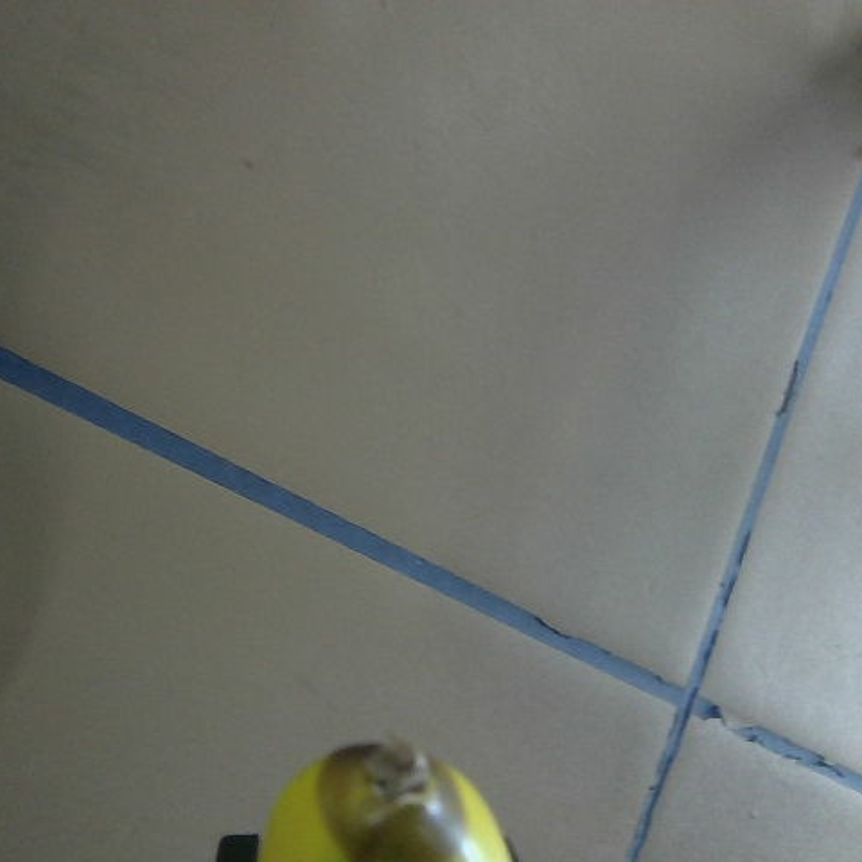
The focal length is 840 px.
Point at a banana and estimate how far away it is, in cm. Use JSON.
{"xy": [376, 800], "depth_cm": 14.1}
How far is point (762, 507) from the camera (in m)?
0.452
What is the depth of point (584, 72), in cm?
38.6
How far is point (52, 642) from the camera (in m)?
0.297
